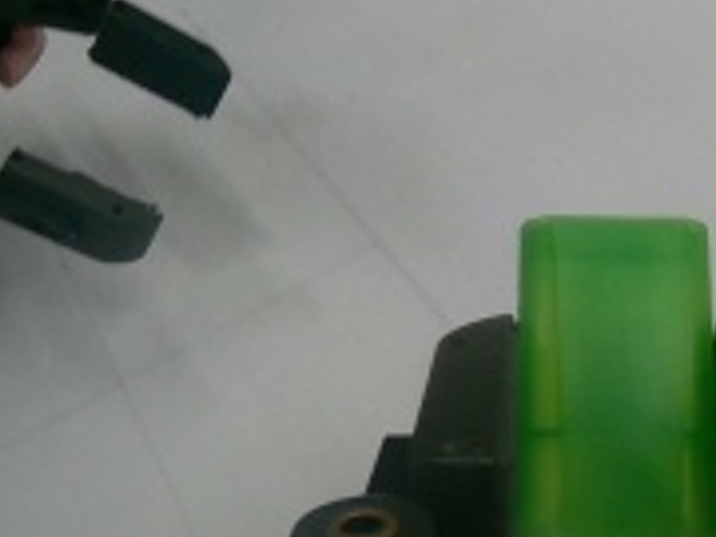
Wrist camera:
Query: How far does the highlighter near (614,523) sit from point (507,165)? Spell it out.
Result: twenty-four centimetres
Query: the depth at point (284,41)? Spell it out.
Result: forty centimetres
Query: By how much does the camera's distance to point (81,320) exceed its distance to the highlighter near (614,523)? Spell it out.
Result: twenty-three centimetres
